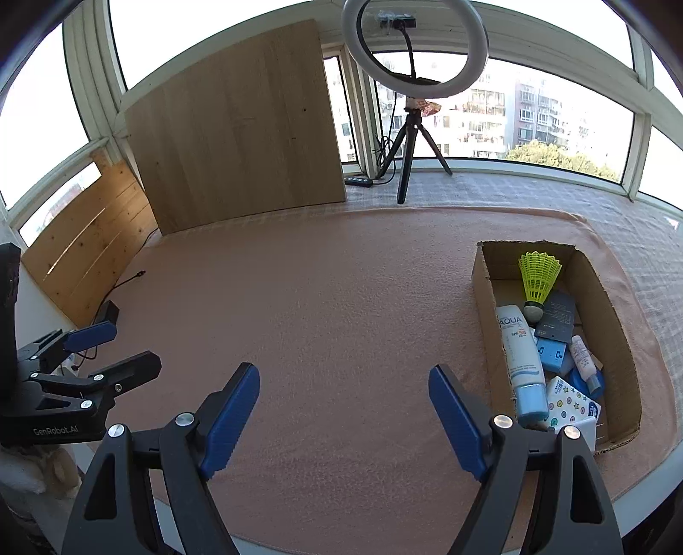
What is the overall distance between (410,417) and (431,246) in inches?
10.18

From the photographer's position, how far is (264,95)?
39.1 centimetres

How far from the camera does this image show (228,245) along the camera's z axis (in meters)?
0.498

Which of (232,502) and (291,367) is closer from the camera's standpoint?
(232,502)

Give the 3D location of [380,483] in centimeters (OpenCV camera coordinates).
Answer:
(3.5, 17.2, 19.6)

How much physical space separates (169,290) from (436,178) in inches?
24.79

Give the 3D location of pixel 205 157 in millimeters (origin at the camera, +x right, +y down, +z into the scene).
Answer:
(-315, -317, 482)

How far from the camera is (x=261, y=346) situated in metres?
0.322

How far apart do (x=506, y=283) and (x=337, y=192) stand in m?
0.368

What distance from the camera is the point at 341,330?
318mm

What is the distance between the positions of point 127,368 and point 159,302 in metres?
0.389

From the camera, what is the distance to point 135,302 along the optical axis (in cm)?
44.5

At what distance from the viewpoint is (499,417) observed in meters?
0.070

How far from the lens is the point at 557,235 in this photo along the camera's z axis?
356 mm

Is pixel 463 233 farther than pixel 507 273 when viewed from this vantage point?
Yes

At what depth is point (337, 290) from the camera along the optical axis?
1.189ft

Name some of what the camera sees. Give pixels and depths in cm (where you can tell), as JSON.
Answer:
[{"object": "yellow shuttlecock", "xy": [539, 278], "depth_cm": 24.5}, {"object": "pink cloth", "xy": [333, 299], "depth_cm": 35.2}, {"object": "cardboard box", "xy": [615, 325]}]

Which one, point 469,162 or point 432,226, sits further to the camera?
point 469,162
